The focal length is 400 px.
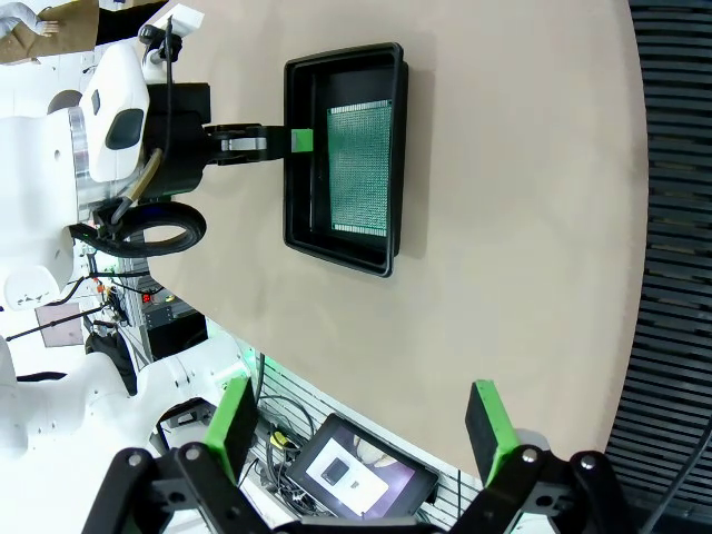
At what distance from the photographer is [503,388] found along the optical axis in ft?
1.01

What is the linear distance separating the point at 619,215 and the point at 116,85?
323 millimetres

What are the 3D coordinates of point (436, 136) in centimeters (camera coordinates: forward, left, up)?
(29.5, -6.3, 11.1)

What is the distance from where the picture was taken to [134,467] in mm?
83

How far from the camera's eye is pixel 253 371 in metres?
0.88

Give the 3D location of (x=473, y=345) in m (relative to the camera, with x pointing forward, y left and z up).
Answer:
(0.321, -0.098, -0.057)

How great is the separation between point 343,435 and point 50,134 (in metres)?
0.64

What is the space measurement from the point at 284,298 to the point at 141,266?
1515mm

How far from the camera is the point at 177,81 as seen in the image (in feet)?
1.89

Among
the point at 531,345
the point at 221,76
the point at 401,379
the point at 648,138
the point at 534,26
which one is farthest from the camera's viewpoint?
the point at 221,76

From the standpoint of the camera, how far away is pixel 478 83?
0.850 feet

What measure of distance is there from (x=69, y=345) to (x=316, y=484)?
274.6 cm

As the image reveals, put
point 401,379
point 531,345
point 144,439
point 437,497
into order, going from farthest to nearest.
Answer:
point 144,439
point 437,497
point 401,379
point 531,345

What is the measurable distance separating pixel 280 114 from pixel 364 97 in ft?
0.41

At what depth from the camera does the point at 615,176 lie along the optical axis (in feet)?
0.69

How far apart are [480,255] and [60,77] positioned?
3.51m

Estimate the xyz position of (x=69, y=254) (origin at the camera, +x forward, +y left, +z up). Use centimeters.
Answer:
(23.6, 20.7, 1.7)

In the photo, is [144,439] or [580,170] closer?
[580,170]

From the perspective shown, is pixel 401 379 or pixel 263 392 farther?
pixel 263 392

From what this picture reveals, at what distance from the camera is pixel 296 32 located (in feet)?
1.20

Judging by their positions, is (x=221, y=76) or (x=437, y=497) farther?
(x=437, y=497)

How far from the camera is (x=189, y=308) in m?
1.96

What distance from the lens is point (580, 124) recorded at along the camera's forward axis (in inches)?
8.59
